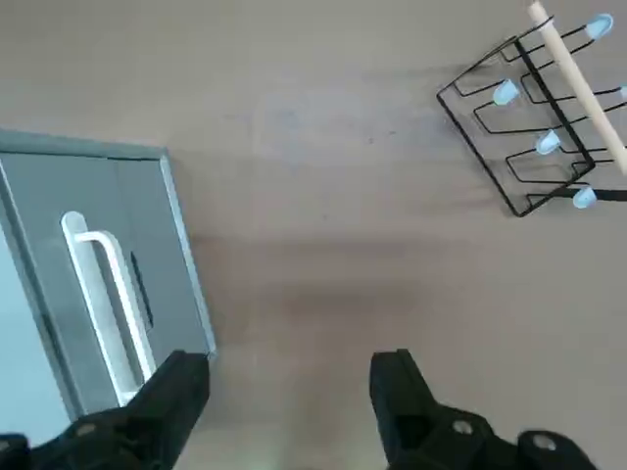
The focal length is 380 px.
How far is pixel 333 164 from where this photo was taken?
0.57 m

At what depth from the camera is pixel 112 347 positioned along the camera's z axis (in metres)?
0.36

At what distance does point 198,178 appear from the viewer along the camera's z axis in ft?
1.91

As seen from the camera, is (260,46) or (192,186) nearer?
(260,46)

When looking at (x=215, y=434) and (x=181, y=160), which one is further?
(x=215, y=434)

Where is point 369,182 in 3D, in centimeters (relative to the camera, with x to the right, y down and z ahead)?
(8.1, -8.6, 57.7)

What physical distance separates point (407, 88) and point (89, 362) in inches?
20.30

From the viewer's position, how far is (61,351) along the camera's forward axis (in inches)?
11.85

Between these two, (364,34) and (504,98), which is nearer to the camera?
(504,98)

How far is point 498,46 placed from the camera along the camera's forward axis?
536 mm

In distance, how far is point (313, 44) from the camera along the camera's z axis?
54.2cm

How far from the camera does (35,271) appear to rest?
291 millimetres

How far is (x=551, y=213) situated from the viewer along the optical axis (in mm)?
578

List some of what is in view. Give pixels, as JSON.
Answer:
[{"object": "cup holder", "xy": [540, 127]}]

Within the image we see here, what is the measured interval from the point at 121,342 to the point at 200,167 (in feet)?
0.98

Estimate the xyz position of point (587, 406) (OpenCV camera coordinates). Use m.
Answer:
(0.460, 0.285, 0.638)

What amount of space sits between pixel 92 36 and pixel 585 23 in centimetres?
70.2

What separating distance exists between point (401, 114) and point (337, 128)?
96 mm
